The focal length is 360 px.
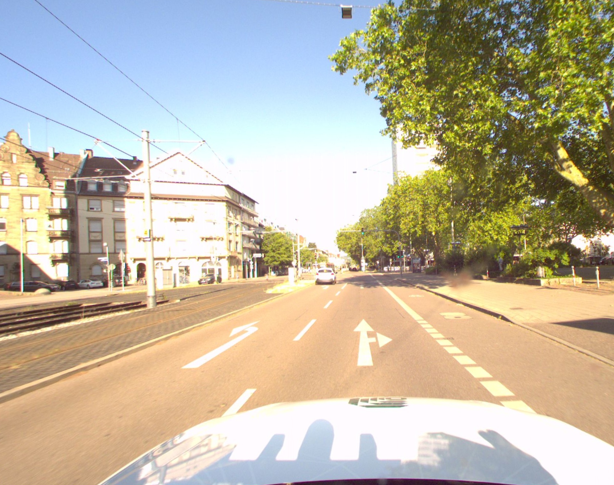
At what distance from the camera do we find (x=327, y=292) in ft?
75.5

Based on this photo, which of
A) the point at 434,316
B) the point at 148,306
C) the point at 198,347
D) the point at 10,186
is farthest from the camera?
the point at 10,186

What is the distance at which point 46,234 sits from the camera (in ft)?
215

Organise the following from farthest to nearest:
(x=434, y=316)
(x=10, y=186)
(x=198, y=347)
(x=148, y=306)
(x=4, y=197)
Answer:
(x=10, y=186) > (x=4, y=197) > (x=148, y=306) > (x=434, y=316) > (x=198, y=347)

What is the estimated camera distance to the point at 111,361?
6.64 metres

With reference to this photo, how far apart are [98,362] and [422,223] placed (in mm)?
57091

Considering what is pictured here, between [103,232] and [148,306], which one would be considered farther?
[103,232]

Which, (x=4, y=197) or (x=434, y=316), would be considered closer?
(x=434, y=316)

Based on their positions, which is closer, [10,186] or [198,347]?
[198,347]

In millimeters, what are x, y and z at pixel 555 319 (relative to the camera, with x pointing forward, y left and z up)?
(8266, -6540, -1975)

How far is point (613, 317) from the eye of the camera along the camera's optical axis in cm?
754

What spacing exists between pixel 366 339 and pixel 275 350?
6.50 feet

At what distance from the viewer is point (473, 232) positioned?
60.2 metres

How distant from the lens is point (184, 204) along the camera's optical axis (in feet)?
237

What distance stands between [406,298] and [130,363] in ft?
43.2

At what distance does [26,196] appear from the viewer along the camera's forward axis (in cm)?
6619

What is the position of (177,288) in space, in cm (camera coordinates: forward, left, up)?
(3744, 1198, -451)

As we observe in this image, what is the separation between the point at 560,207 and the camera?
21043 millimetres

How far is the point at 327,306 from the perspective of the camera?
1486cm

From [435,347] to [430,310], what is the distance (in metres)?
6.28

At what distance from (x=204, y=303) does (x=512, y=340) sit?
15.6 meters

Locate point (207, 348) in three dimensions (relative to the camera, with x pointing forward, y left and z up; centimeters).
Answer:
(759, 190, -212)

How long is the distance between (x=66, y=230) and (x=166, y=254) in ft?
48.6
